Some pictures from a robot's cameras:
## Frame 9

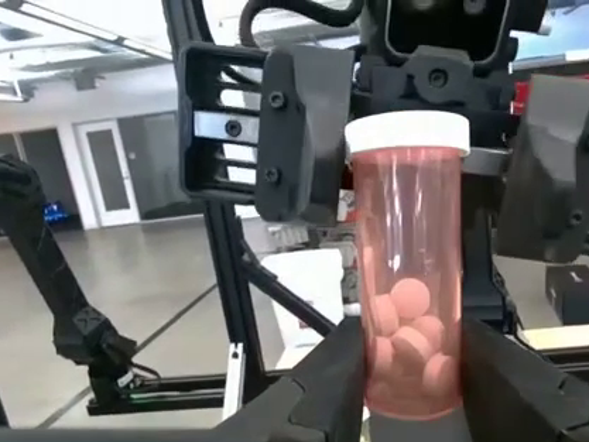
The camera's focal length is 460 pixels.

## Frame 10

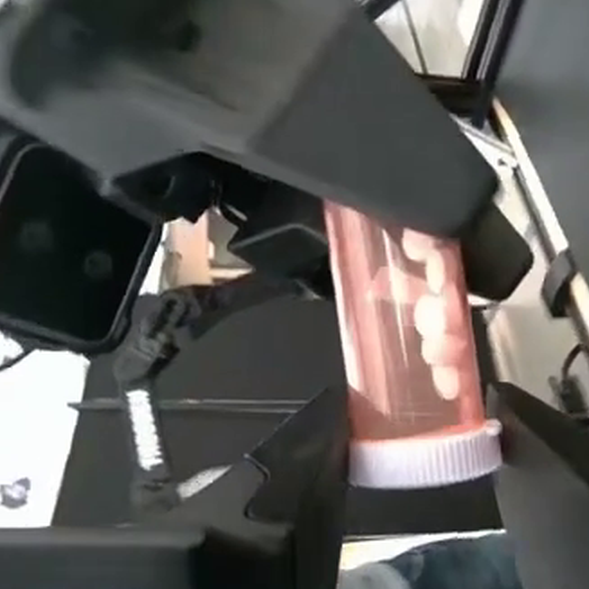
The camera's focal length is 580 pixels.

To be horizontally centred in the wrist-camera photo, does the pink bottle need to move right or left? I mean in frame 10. Left.
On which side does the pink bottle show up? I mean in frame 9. Right.
